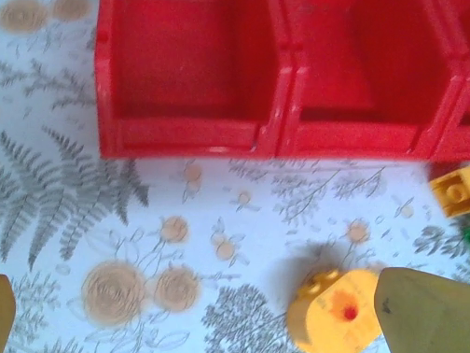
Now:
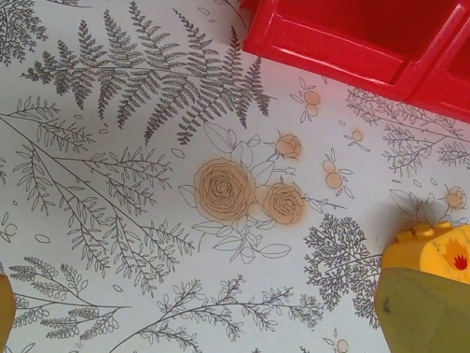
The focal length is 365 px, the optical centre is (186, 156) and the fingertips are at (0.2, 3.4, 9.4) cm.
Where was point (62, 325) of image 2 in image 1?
out of view
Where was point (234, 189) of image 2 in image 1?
[123, 289]
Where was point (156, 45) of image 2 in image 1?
[29, 168]
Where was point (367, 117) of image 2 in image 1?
[252, 175]
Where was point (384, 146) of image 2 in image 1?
[274, 200]
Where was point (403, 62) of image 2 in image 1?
[256, 126]
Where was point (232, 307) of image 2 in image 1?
out of view
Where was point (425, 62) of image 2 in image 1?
[274, 122]
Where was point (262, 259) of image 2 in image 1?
[160, 352]
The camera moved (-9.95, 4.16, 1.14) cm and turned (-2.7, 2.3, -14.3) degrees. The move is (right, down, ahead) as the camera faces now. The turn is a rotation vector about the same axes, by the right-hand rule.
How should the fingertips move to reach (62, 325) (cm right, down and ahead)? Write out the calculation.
In image 1: out of view, so can't triangulate
Depth by eye: about 18.2 cm
Right of the camera = (x - centre x) * depth / focal length = (62 - 186) * 18.2 / 365 = -6.2 cm
Down from the camera = (y - centre y) * depth / focal length = (325 - 156) * 18.2 / 365 = 8.4 cm
From the fingertips = (right, down, depth) - fingertips = (-6.2, 8.4, 18.2) - (0.2, 3.4, 9.4) = (-6.4, 5.0, 8.8) cm
Between the fingers? no
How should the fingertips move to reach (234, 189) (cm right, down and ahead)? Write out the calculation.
In image 1: (123, 289)
Lens distortion: small
Without the rotation = (123, 289) rotated by (2.7, -2.3, 14.3) degrees = (80, 250)
Shift in x = 80 - 234 = -154 px
Pixels from centre = 80 - 186 = -106 px
Depth = (focal length * move right - pixels from centre * move ahead) / shift = (365 * (-9.95) - (-106) * 1.14) / (-154) = (-3631.75 - (-120.84)) / (-154) = -3510.91 / (-154) = 22.8 cm
Right of the camera = (x - centre x) * depth / focal length = (234 - 186) * 22.8 / 365 = 3.0 cm
Down from the camera = (y - centre y) * depth / focal length = (189 - 156) * 22.8 / 365 = 2.1 cm
From the fingertips = (right, down, depth) - fingertips = (3.0, 2.1, 22.8) - (0.2, 3.4, 9.4) = (2.8, -1.3, 13.4) cm
Between the fingers? no
